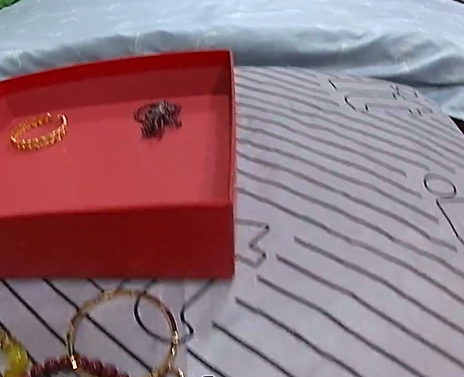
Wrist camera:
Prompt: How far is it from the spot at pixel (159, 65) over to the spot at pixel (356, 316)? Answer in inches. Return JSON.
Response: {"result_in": 11.5}

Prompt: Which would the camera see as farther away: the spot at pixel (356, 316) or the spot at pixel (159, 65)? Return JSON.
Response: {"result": "spot at pixel (159, 65)"}

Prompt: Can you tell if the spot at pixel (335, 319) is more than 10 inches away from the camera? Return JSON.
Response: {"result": false}

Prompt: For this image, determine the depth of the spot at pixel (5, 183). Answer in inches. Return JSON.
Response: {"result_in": 12.1}

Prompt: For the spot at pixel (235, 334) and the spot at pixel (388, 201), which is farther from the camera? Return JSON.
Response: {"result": "spot at pixel (388, 201)"}

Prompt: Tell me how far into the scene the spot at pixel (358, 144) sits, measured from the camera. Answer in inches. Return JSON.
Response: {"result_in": 13.0}

